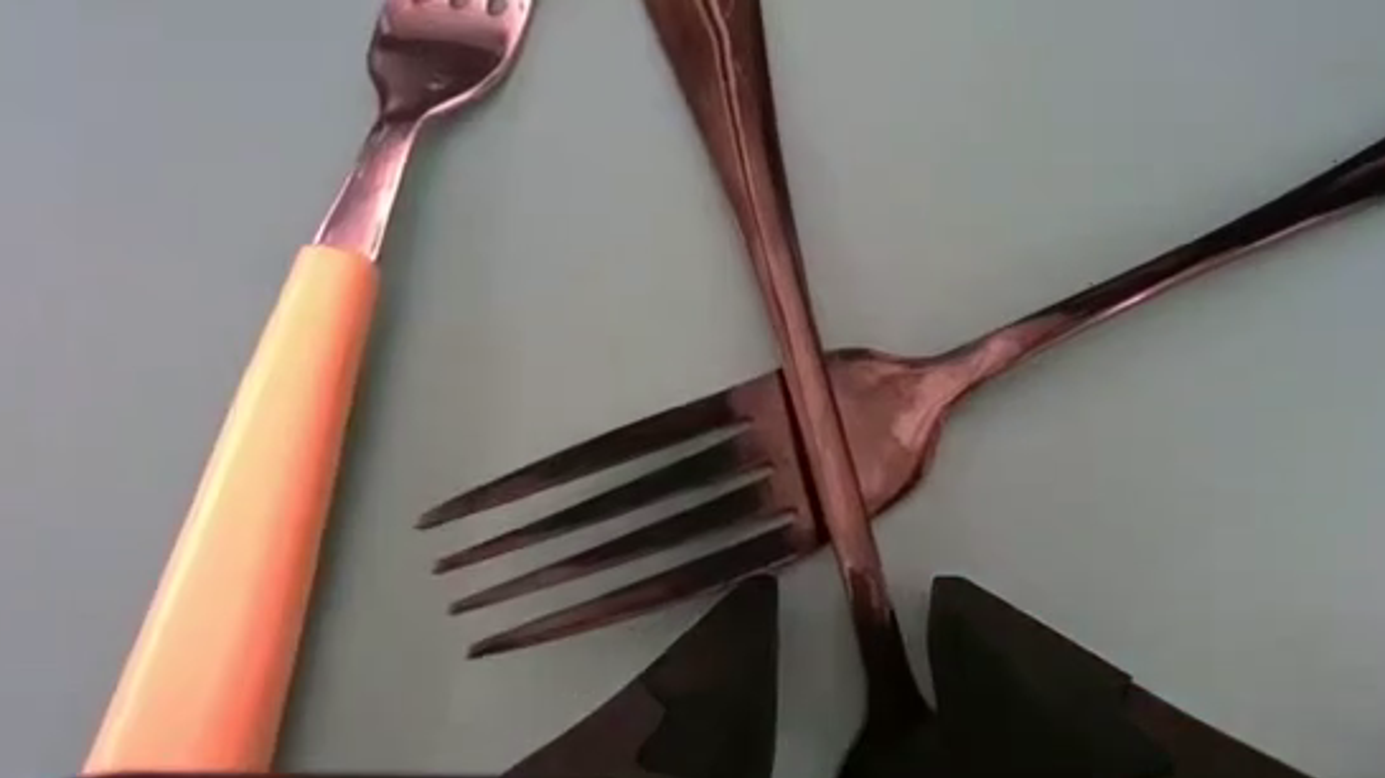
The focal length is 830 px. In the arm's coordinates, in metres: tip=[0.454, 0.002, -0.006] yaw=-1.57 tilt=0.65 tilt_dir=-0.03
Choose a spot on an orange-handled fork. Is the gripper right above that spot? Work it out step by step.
Orange-handled fork: pixel (273, 481)
Going straight down, the gripper lands at: (850, 609)
Offset right in the picture ≈ -0.075 m
Offset up in the picture ≈ 0.014 m
Picture right, in the arm's axes = (cos(yaw), sin(yaw)) = (cos(-1.57), sin(-1.57)) = (0.001, -1.000)
Picture up, in the arm's axes = (-sin(yaw), cos(yaw)) = (1.000, 0.001)
Move = offset right × picture right + offset up × picture up = -0.075 × (0.001, -1.000) + 0.014 × (1.000, 0.001) = (0.014, 0.075) m
Goal = tip + move = (0.454, 0.002) + (0.014, 0.075) = (0.468, 0.077) m
Length of the move = √(0.014² + 0.075²) = 0.076 m
Lined up (within 0.02 m)? 0.076 ≥ 0.02, so no
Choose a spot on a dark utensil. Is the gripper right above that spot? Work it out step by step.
Dark utensil: pixel (768, 230)
Going straight down, the gripper lands at: (850, 609)
Offset right in the picture ≈ -0.012 m
Offset up in the picture ≈ 0.055 m
Picture right, in the arm's axes = (cos(yaw), sin(yaw)) = (cos(-1.57), sin(-1.57)) = (0.001, -1.000)
Picture up, in the arm's axes = (-sin(yaw), cos(yaw)) = (1.000, 0.001)
Move = offset right × picture right + offset up × picture up = -0.012 × (0.001, -1.000) + 0.055 × (1.000, 0.001) = (0.055, 0.012) m
Goal = tip + move = (0.454, 0.002) + (0.055, 0.012) = (0.509, 0.014) m
Length of the move = √(0.055² + 0.012²) = 0.056 m
Lined up (within 0.02 m)? 0.056 ≥ 0.02, so no
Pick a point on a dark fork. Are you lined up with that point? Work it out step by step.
Dark fork: pixel (972, 367)
Going straight down, the gripper lands at: (850, 609)
Offset right in the picture ≈ 0.017 m
Offset up in the picture ≈ 0.033 m
Picture right, in the arm's axes = (cos(yaw), sin(yaw)) = (cos(-1.57), sin(-1.57)) = (0.001, -1.000)
Picture up, in the arm's axes = (-sin(yaw), cos(yaw)) = (1.000, 0.001)
Move = offset right × picture right + offset up × picture up = 0.017 × (0.001, -1.000) + 0.033 × (1.000, 0.001) = (0.033, -0.017) m
Goal = tip + move = (0.454, 0.002) + (0.033, -0.017) = (0.487, -0.015) m
Length of the move = √(0.033² + (-0.017)²) = 0.037 m
Lined up (within 0.02 m)? 0.037 ≥ 0.02, so no
